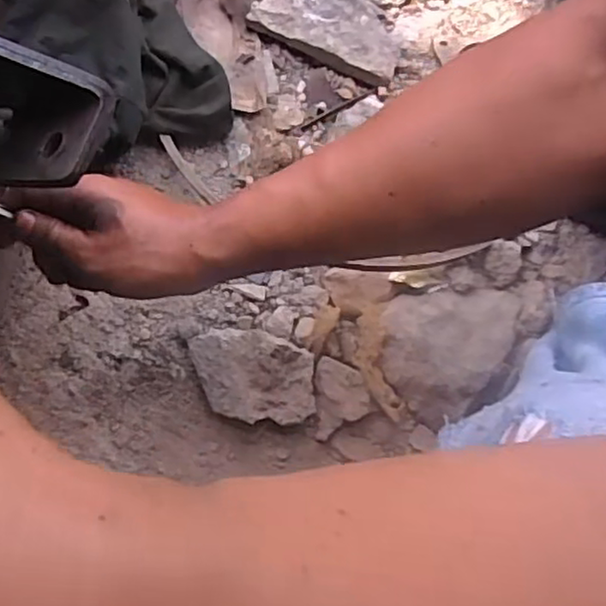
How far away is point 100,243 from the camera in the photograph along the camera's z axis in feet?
1.159

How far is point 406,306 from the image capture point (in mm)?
583

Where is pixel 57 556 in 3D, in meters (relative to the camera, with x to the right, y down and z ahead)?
(-0.029, 0.028, 0.082)

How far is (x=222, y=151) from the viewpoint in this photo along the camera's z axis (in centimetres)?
60.6

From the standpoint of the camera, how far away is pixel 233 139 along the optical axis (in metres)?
0.610

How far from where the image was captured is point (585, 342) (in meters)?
0.256

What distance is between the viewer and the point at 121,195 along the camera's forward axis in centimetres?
36.5

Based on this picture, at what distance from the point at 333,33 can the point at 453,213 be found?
0.361m

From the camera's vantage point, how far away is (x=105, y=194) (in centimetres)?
36.0

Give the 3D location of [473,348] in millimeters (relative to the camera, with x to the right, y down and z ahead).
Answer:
(132, 30, 578)

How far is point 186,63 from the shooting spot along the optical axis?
21.96 inches

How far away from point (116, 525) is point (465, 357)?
509 mm

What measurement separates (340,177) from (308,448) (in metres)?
0.285

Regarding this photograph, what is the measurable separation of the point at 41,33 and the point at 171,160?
15.6 cm

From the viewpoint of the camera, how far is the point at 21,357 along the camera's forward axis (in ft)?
1.683

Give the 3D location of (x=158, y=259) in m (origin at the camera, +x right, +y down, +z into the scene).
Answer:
(-0.079, -0.025, 0.357)
